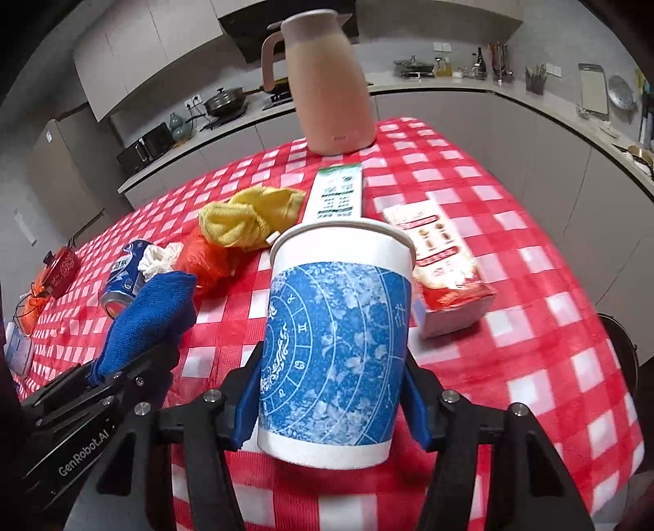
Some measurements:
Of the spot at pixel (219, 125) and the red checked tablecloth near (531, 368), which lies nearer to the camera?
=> The red checked tablecloth near (531, 368)
